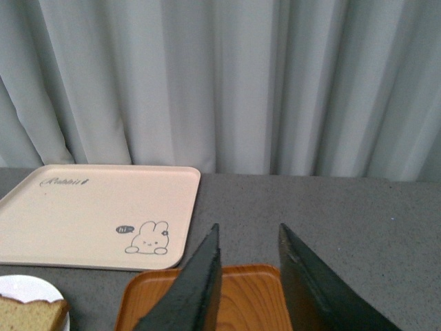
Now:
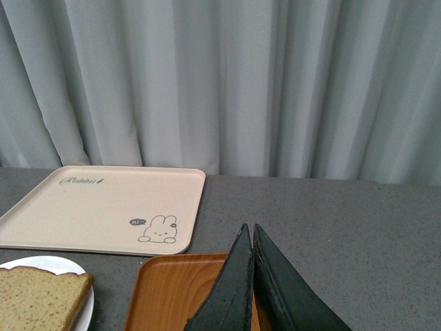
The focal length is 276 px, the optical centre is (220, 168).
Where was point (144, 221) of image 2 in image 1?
[132, 228]
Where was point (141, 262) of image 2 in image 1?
[128, 278]
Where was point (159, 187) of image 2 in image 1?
[149, 189]
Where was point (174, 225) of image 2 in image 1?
[166, 232]
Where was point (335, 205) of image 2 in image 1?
[344, 206]
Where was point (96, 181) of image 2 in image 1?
[80, 182]
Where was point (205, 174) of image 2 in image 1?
[200, 173]
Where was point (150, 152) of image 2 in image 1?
[139, 150]
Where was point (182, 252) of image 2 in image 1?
[175, 266]
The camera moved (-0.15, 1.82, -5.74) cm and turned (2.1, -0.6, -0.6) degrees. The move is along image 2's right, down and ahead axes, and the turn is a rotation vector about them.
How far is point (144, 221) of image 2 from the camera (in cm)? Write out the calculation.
Match in image 1: (132, 228)
Lens distortion: small
Corrected for the turn = (132, 228) rotated by (-2.1, 0.6, 0.6) degrees = (134, 238)
Parallax in y = 238 - 221 = 17 px
Pixels from centre = 238 - 168 = 70 px
Depth = (focal length × move down - pixels from centre × move ahead) / parallax = (276 × 1.82 - 70 × (-5.74)) / 17 = (502.32 - (-401.8)) / 17 = 904.12 / 17 = 53.2 cm
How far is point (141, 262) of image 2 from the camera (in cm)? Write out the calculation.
Match in image 1: (128, 278)
Lens distortion: small
Corrected for the turn = (128, 278) rotated by (-2.1, 0.6, 0.6) degrees = (129, 289)
Parallax in y = 289 - 262 = 27 px
Pixels from centre = 289 - 168 = 121 px
Depth = (focal length × move down - pixels from centre × move ahead) / parallax = (276 × 1.82 - 121 × (-5.74)) / 27 = (502.32 - (-694.54)) / 27 = 1196.86 / 27 = 44.3 cm
